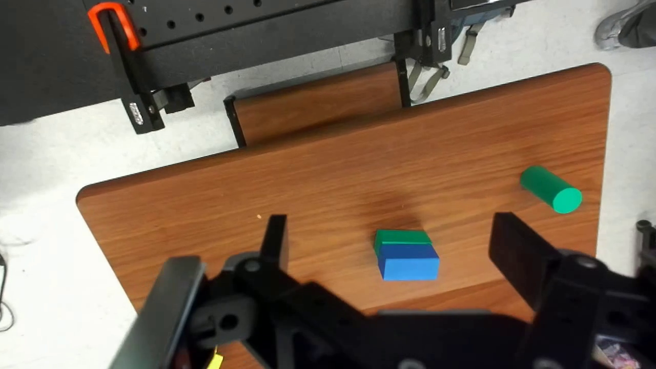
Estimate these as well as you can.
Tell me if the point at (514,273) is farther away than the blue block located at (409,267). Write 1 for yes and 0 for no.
0
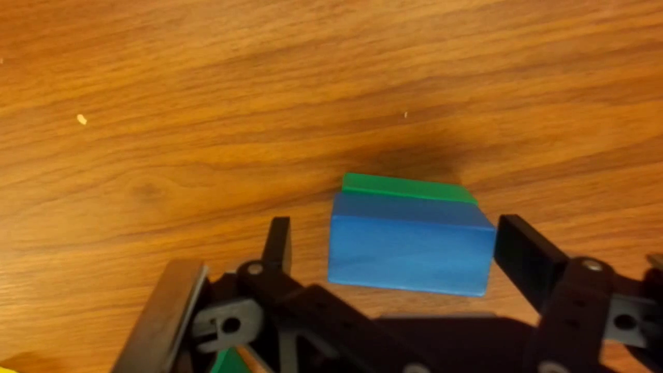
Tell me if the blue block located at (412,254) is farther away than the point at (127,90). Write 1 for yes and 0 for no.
0
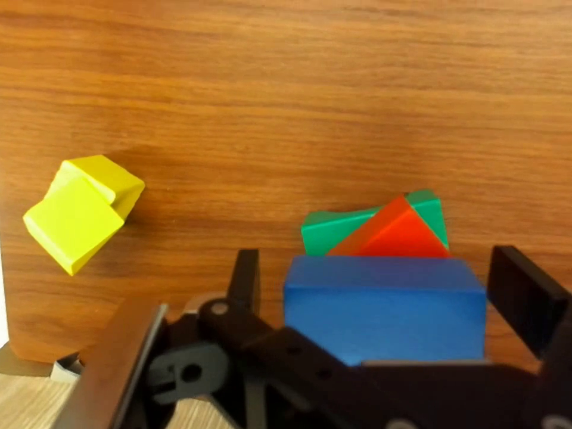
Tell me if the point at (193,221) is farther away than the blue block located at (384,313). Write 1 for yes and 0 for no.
1
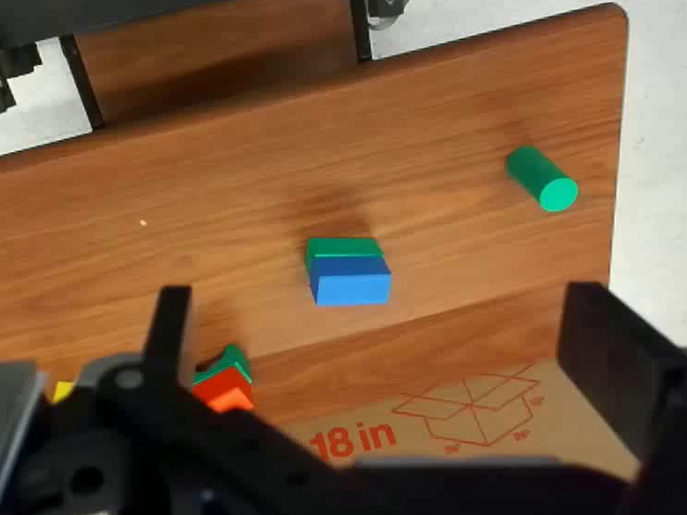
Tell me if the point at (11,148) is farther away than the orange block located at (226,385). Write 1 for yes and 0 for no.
1
